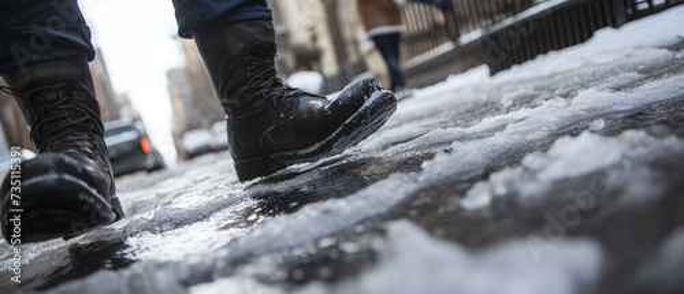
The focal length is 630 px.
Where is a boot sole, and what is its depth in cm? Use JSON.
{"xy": [330, 144], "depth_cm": 104.6}
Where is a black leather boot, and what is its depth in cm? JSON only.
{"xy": [281, 105], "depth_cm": 108.9}
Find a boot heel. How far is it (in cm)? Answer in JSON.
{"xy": [255, 168], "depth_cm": 114.9}
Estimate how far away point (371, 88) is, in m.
1.045
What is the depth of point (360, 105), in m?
1.026
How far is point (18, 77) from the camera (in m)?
1.034
